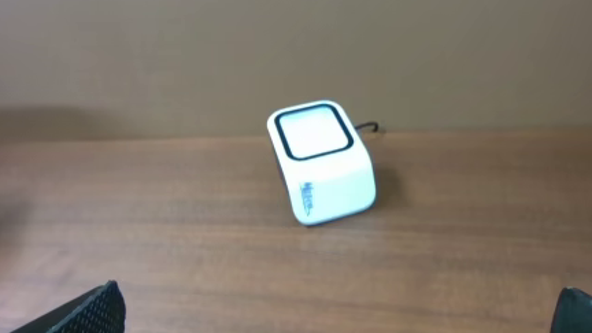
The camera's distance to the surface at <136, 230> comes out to fifty centimetres.
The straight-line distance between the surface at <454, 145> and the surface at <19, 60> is seventy centimetres.
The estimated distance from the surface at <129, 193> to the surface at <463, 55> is forty-six centimetres.
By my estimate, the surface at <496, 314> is thirty-one centimetres from the camera.
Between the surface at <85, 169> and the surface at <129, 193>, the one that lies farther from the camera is the surface at <85, 169>.
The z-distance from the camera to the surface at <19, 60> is seventy-six centimetres.
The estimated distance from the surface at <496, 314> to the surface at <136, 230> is thirty-seven centimetres.
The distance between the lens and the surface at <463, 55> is fifty-four centimetres.
